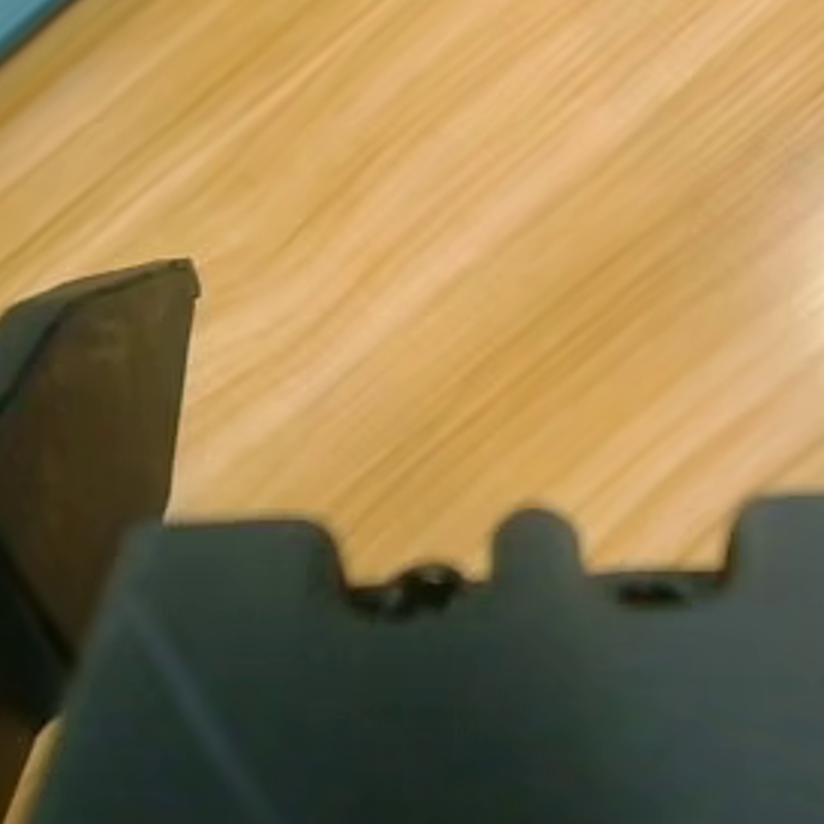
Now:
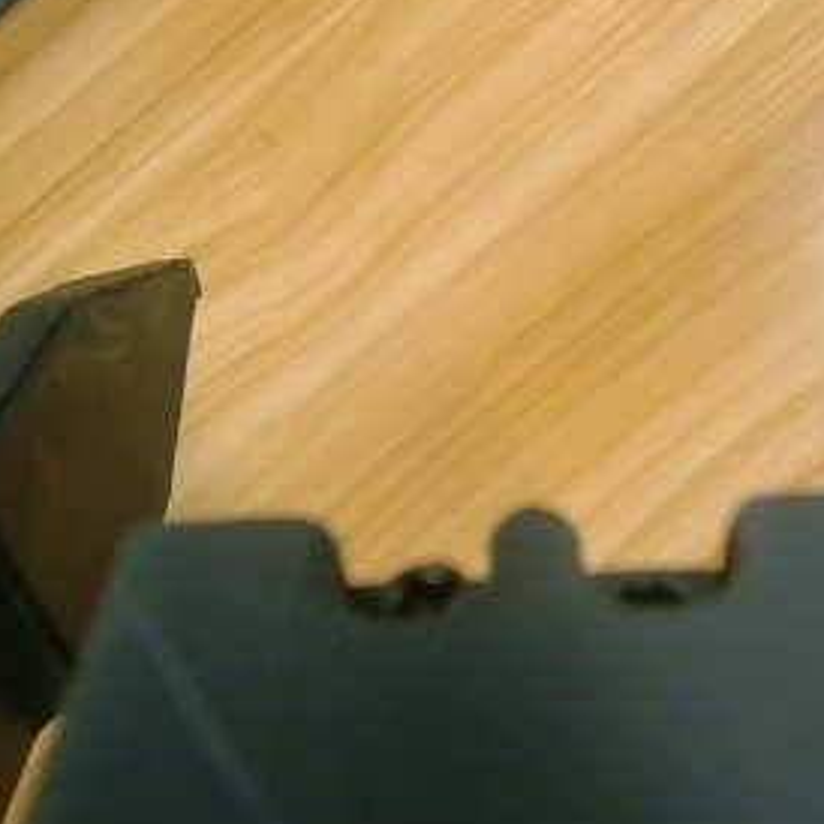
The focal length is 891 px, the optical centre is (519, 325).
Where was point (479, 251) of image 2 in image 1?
[448, 282]
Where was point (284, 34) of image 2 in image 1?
[263, 84]
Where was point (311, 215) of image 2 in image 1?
[289, 251]
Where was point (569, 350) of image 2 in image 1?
[534, 373]
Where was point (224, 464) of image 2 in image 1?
[207, 486]
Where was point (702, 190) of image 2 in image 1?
[654, 222]
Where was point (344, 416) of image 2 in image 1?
[320, 441]
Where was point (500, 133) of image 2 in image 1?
[466, 173]
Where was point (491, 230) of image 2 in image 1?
[459, 262]
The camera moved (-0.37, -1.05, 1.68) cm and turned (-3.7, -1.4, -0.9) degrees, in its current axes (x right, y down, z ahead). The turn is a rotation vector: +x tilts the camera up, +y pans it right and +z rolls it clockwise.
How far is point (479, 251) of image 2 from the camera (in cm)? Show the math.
In image 1: (448, 282)
Lens distortion: small
Corrected for the turn = (448, 282) rotated by (3.7, 1.4, 0.9) degrees = (471, 223)
Disparity in y = 223 - 251 = -28 px
Pixels from centre = 223 - 325 = -102 px
Depth = (focal length × move down - pixels from centre × move ahead) / disparity = (891 × (-1.05) - (-102) × 1.68) / (-28) = (-935.55 - (-171.36)) / (-28) = -764.19 / (-28) = 27.3 cm
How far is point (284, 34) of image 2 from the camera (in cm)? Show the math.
In image 1: (263, 84)
Lens distortion: small
Corrected for the turn = (263, 84) rotated by (3.7, 1.4, 0.9) degrees = (286, 19)
Disparity in y = 19 - 34 = -15 px
Pixels from centre = 19 - 325 = -306 px
Depth = (focal length × move down - pixels from centre × move ahead) / disparity = (891 × (-1.05) - (-306) × 1.68) / (-15) = (-935.55 - (-514.08)) / (-15) = -421.47 / (-15) = 28.1 cm
